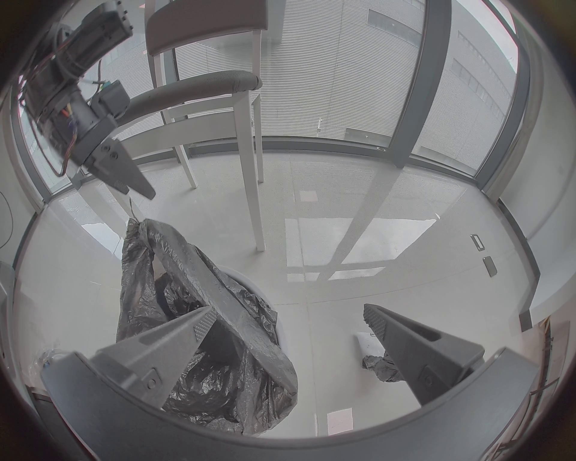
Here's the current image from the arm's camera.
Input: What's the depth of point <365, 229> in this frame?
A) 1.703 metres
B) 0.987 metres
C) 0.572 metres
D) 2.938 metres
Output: C
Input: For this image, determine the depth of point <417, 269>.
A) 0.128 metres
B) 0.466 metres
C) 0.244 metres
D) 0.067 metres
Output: B
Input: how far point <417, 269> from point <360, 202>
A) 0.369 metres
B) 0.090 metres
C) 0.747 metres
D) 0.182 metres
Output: A
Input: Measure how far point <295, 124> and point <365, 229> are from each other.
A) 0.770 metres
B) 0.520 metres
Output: A
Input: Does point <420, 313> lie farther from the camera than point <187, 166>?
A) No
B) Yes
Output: A
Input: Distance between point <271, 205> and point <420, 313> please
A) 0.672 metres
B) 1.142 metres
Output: A
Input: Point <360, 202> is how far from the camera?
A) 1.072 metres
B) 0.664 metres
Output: B
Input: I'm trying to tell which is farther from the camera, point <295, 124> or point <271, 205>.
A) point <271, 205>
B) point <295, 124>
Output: B
